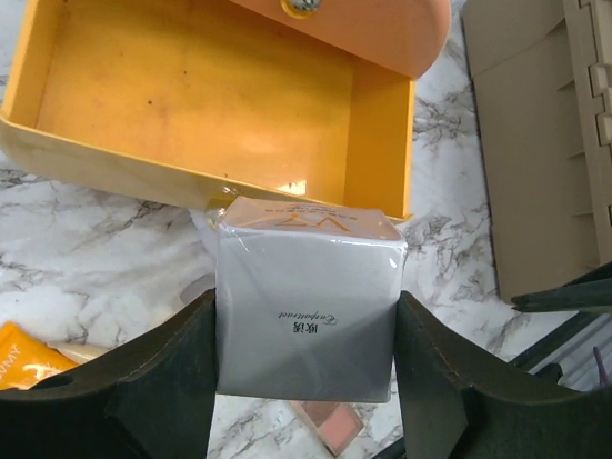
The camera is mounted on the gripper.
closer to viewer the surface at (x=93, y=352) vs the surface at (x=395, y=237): The surface at (x=395, y=237)
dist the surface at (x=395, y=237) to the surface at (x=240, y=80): 22.7 cm
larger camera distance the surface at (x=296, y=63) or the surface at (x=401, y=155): The surface at (x=296, y=63)
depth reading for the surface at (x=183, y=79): 29.7 cm
